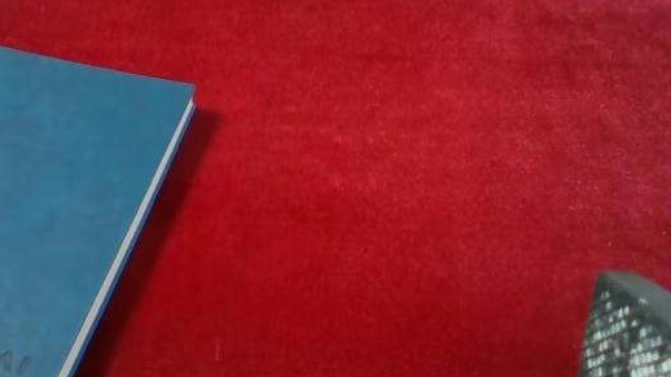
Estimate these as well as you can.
Operator check: the notebook left or right of TCP?
left
Where along the depth axis is the notebook, counting from the camera? (Unit: centimetres) Round it.
41 centimetres
